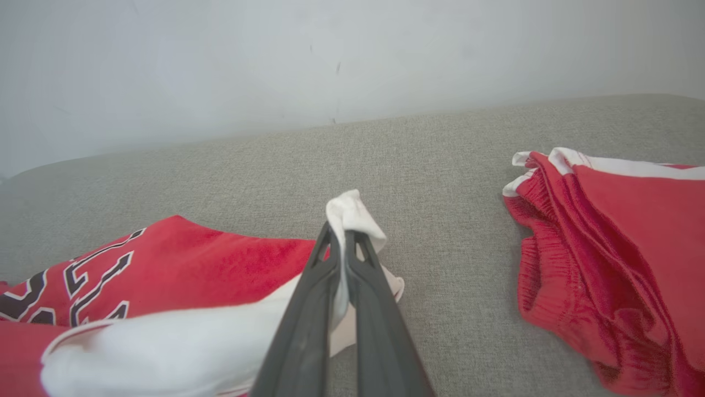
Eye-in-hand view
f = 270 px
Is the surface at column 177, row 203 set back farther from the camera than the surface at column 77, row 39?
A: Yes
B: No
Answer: B
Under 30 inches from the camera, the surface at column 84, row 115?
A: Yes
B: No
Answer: A
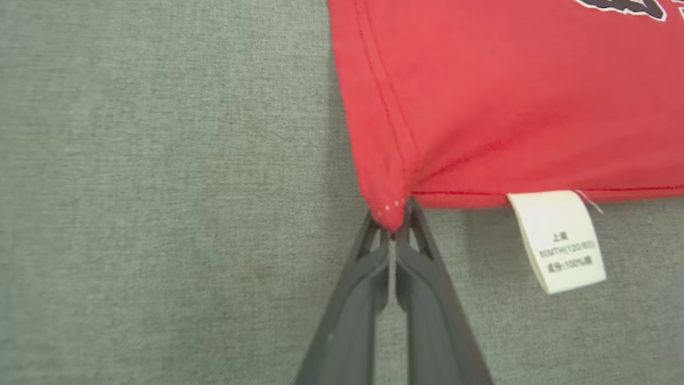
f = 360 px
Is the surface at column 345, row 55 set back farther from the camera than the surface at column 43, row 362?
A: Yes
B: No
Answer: A
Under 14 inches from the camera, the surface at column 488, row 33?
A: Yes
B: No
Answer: A
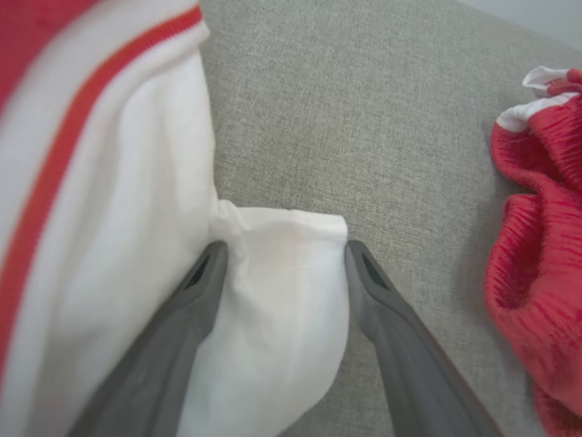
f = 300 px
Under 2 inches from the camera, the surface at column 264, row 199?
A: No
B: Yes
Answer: A
